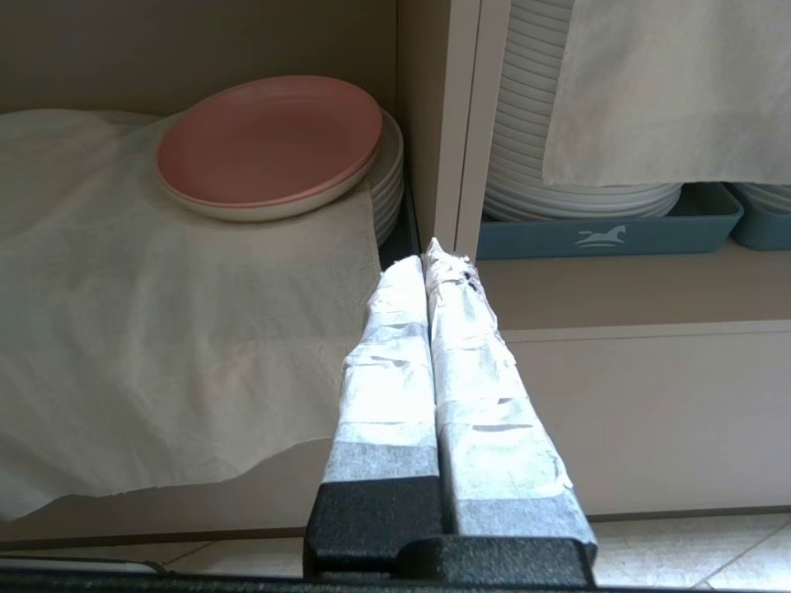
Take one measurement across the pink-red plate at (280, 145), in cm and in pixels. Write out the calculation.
Physical span ≈ 18.0 cm
Endpoints: (159, 171), (381, 125)
Apparent span = √((381 - 159)² + (171 - 125)²) = 227 px
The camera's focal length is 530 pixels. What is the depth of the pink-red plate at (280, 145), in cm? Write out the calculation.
Depth = focal length × physical span / apparent span = 530 × 18.0 / 227 = 42.0 cm
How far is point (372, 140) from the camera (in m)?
0.41
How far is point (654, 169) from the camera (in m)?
0.41
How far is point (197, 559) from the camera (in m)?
0.66
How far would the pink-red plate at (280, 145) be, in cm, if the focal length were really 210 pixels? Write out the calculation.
Depth = focal length × physical span / apparent span = 210 × 18.0 / 227 = 16.7 cm
